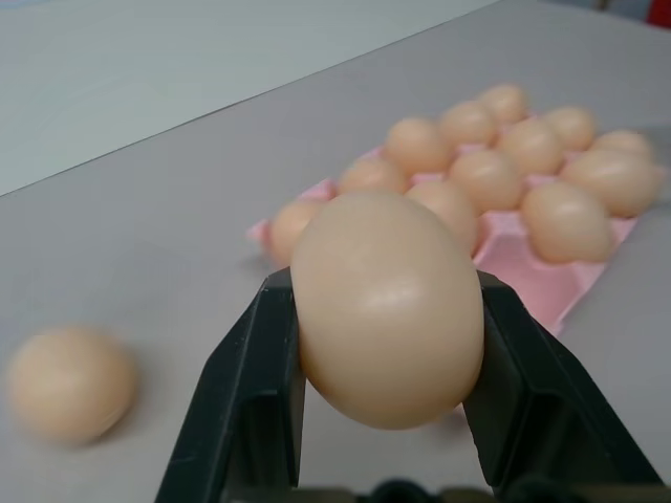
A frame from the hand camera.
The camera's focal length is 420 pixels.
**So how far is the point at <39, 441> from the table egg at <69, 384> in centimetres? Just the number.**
3.6

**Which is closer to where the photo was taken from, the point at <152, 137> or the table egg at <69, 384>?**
table egg at <69, 384>

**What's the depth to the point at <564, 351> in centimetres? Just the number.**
6.7

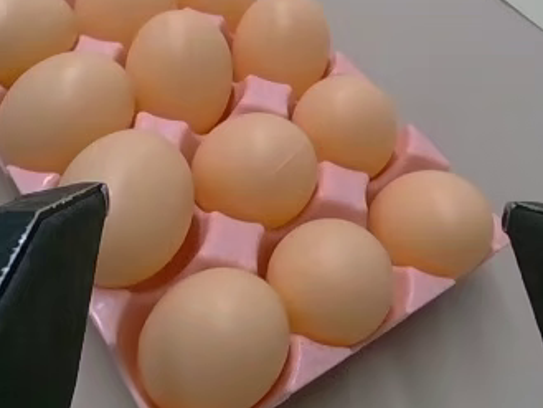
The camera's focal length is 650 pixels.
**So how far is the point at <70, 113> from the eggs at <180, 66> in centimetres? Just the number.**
4.5

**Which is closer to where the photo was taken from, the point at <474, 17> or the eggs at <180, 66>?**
eggs at <180, 66>

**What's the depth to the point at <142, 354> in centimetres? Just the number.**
17.7

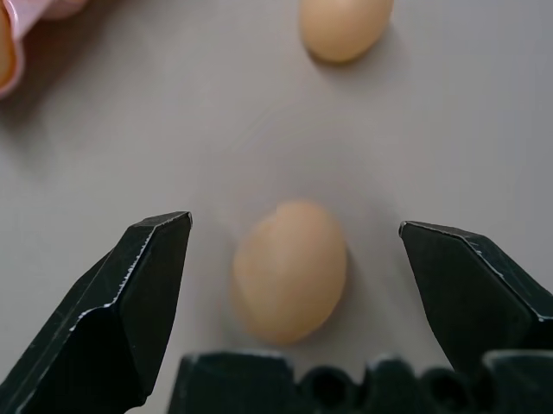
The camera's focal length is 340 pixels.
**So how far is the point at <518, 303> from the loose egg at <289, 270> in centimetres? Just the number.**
5.6

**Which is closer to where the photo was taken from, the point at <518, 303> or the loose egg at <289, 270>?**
point at <518, 303>

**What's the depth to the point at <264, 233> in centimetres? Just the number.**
10.9

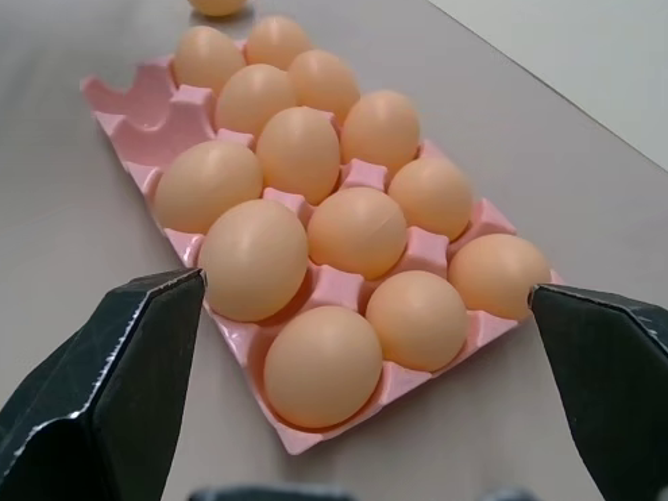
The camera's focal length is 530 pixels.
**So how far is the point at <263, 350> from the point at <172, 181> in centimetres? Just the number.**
8.2

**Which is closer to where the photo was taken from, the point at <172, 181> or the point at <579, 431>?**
point at <579, 431>

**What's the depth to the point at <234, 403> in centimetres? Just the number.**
20.0

